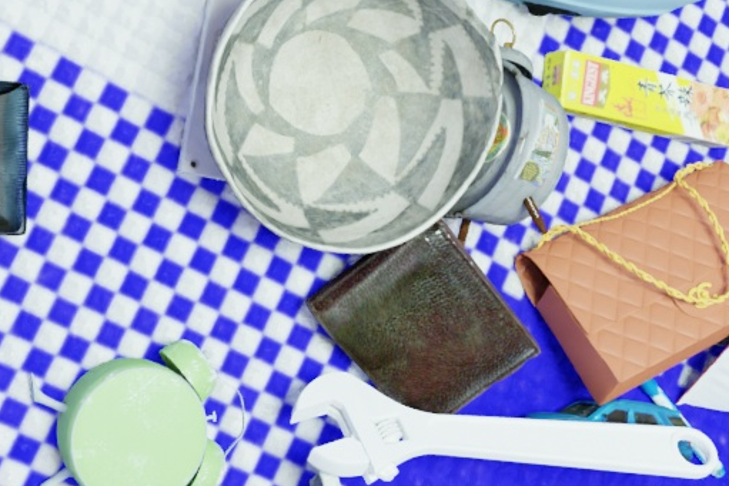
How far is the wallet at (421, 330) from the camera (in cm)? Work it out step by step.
Edges: (364, 256), (472, 401)
Real span: about 11.3 cm
Apparent span = sqrt((472 - 364)^2 + (401 - 256)^2) = 181 px
Focal length: about 1310 px
Distance from the camera = focal length * real span / apparent span = 1310 * 11.3 / 181 = 81.8 cm
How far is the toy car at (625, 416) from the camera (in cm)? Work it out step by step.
Edges: (529, 414), (702, 462)
Real span: about 11.8 cm
Apparent span = sqrt((702 - 529)^2 + (462 - 414)^2) = 180 px
Distance from the camera = focal length * real span / apparent span = 1310 * 11.8 / 180 = 85.9 cm
